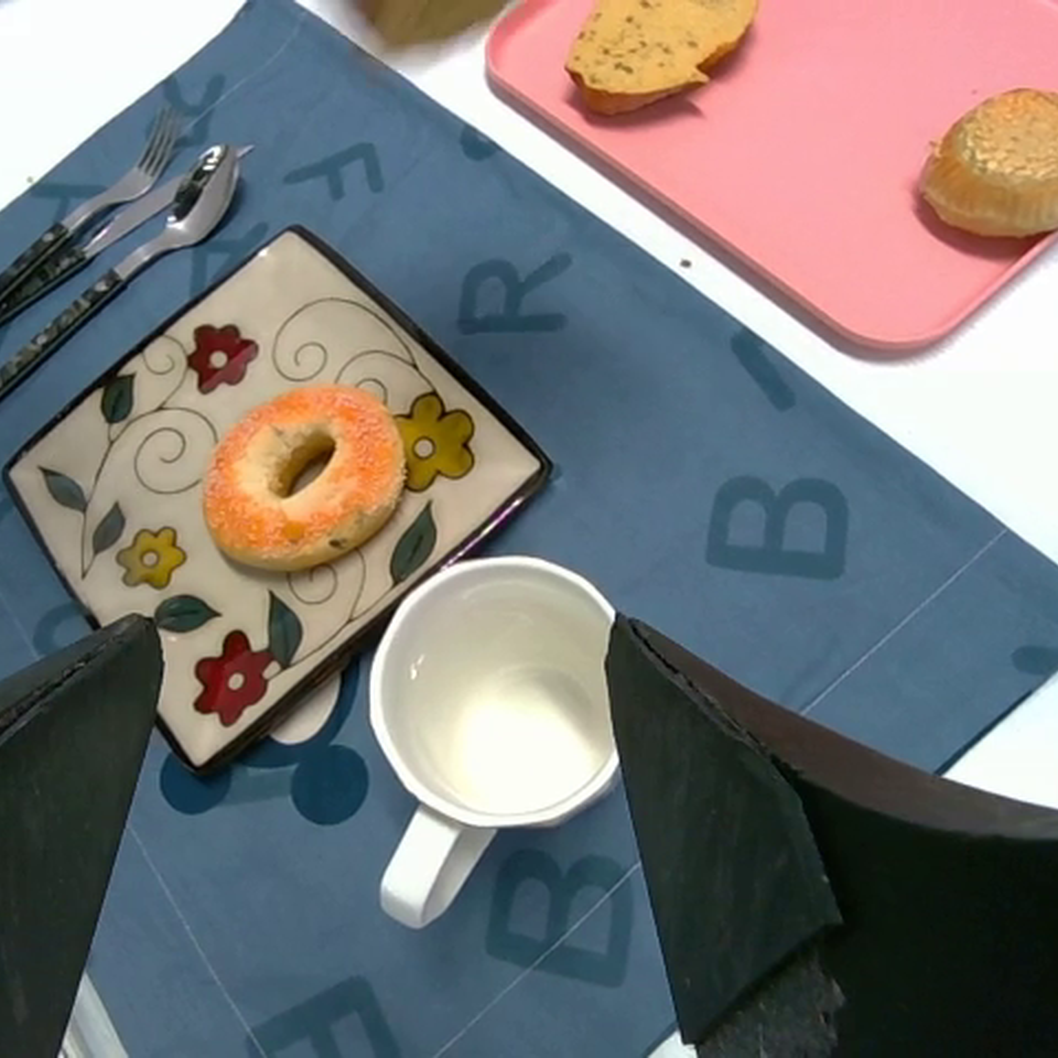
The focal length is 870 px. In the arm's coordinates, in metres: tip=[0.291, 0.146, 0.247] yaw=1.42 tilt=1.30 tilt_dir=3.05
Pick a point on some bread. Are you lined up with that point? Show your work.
Bread: at (642, 49)
Spot straight below the gripper: (495, 766)
Gap right in the image: about 0.081 m
Gap up in the image: about 0.369 m
Image right, in the arm's axes = (cos(yaw), sin(yaw)) = (cos(1.42), sin(1.42)) = (0.150, 0.989)
Image up, in the arm's axes = (-sin(yaw), cos(yaw)) = (-0.989, 0.150)
Move = gap right * image right + gap up * image up = 0.081 * (0.150, 0.989) + 0.369 * (-0.989, 0.150) = (-0.353, 0.135) m
New position = tip + move = (0.291, 0.146) + (-0.353, 0.135) = (-0.062, 0.281) m
Distance to move = sqrt((-0.353)^2 + 0.135^2) = 0.378 m
Lined up (within 0.02 m)? 0.378 >= 0.02, so no
